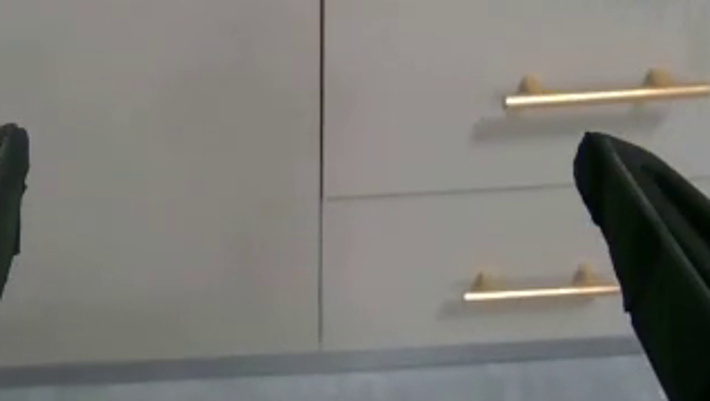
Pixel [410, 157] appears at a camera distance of 56.8 cm.
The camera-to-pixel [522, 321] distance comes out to 73.3 cm.
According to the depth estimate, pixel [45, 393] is 78.8 cm from the camera.
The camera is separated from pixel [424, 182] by 58.7 cm.
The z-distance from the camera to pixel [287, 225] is 59.9 cm.
